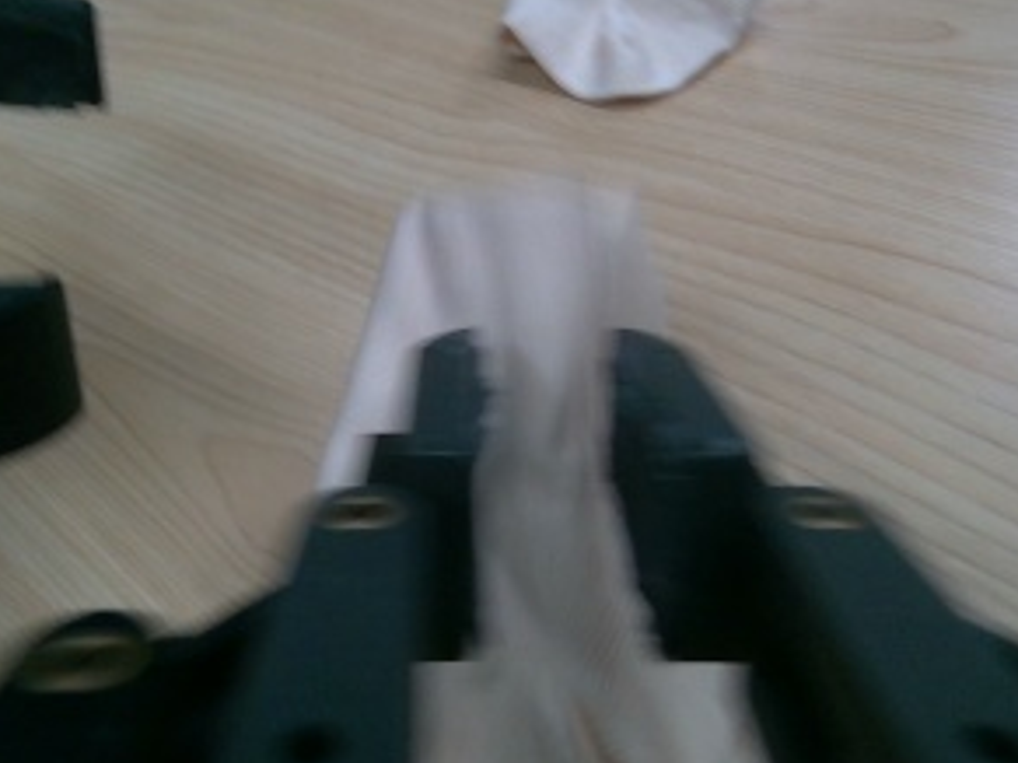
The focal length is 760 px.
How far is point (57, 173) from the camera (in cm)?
26.1
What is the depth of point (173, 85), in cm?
28.5
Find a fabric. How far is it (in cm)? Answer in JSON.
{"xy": [631, 1], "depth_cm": 24.5}
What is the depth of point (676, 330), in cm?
17.6
